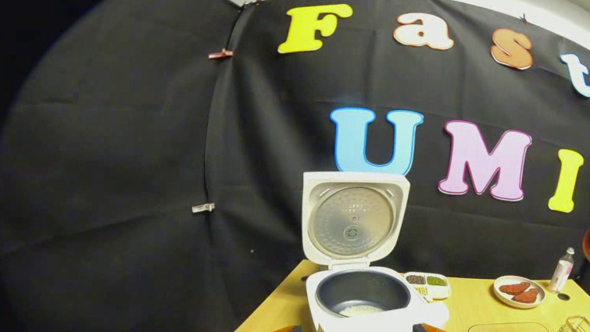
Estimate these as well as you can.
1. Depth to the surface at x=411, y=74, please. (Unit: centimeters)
80.1
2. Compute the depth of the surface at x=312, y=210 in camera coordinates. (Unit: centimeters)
52.9
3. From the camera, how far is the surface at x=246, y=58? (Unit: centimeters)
100.3
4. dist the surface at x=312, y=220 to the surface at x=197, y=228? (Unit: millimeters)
622
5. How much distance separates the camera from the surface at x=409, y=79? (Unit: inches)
31.7
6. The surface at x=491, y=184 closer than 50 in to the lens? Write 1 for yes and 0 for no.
1
